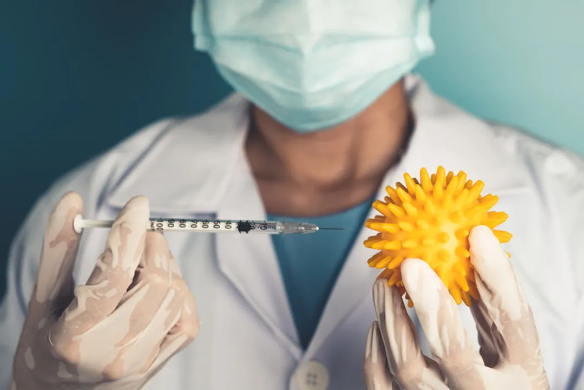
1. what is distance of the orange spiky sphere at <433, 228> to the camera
approx. 40.6 centimetres
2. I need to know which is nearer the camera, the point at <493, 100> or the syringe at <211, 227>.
the syringe at <211, 227>
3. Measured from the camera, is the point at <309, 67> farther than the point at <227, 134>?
no
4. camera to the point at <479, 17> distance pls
approx. 61.6 centimetres
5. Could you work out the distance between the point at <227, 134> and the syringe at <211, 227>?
approx. 13.3 centimetres
